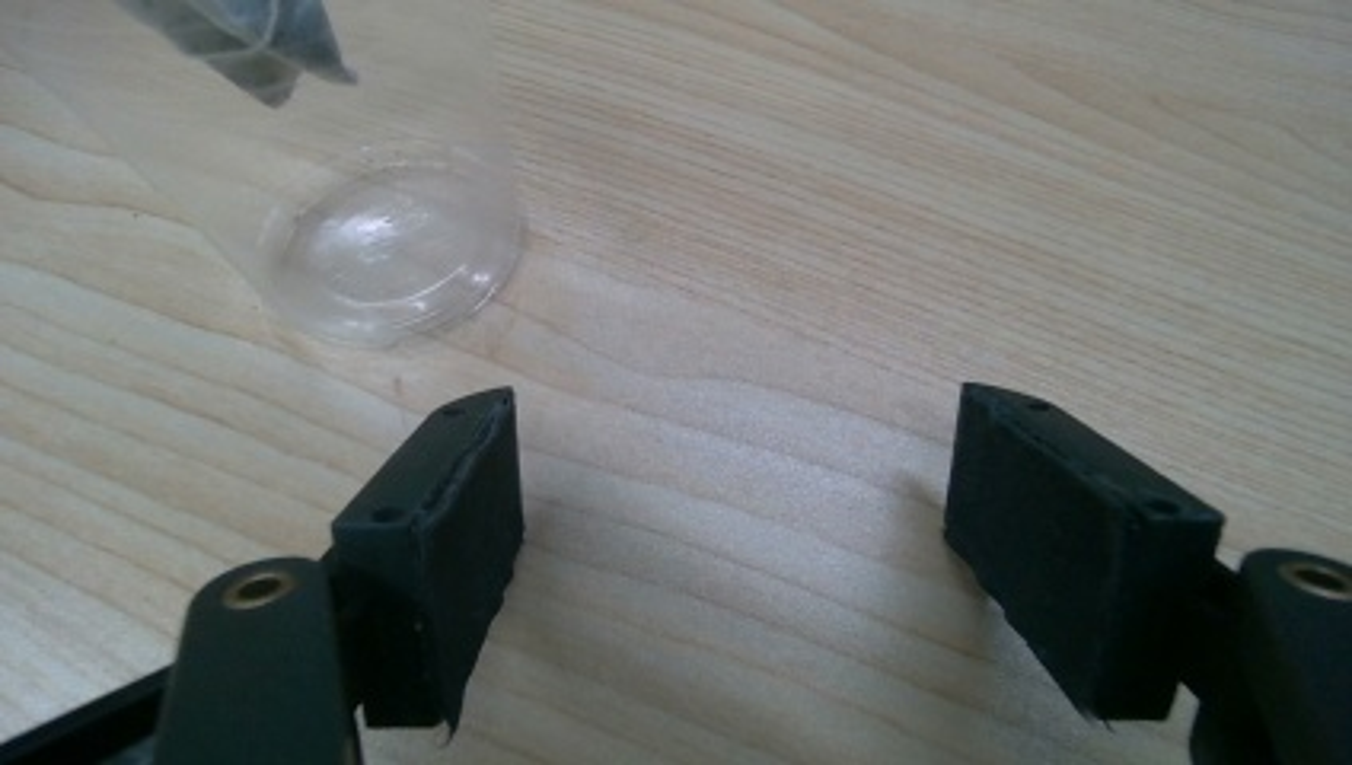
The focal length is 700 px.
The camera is 10.2 centimetres above the table.
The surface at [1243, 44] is 0.0 centimetres above the table.
